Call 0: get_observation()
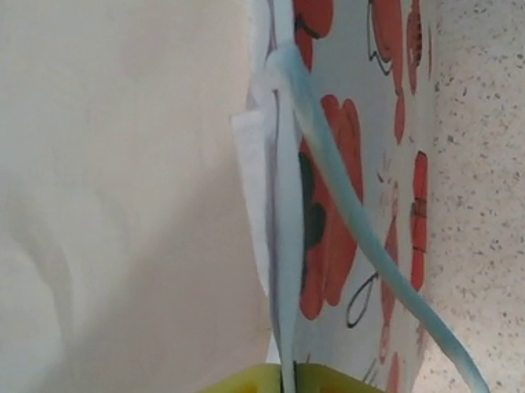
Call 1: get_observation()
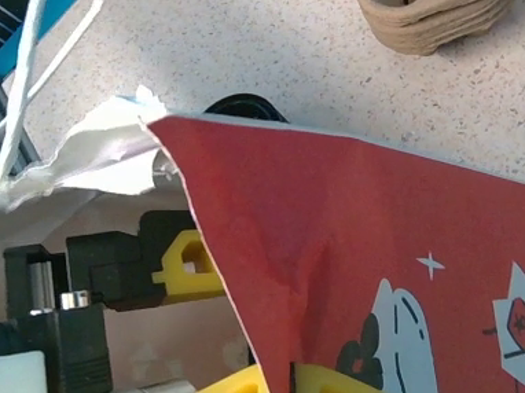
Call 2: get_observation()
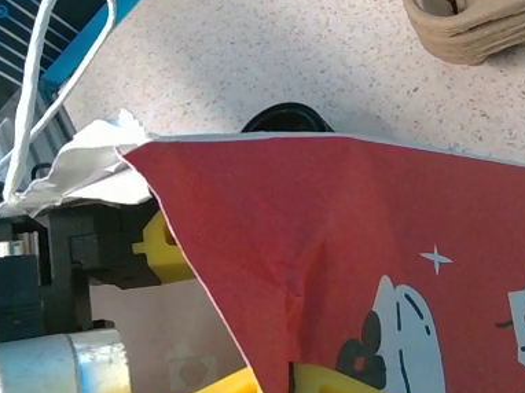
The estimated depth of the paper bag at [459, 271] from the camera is 13 cm.
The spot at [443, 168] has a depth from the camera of 14 cm.
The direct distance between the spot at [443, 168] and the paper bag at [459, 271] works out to 3 cm.
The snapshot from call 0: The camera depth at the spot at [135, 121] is 34 cm.
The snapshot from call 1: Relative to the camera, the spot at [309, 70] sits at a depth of 47 cm.
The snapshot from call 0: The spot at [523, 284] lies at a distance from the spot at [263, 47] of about 27 cm.
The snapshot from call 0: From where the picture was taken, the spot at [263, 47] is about 8 cm away.
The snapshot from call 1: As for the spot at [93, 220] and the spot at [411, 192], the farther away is the spot at [93, 220].
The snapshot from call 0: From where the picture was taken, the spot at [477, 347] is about 31 cm away.
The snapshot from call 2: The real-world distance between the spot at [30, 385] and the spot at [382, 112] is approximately 40 cm.
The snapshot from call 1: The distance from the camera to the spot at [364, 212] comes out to 12 cm.
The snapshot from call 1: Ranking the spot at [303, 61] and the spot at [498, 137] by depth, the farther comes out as the spot at [303, 61].
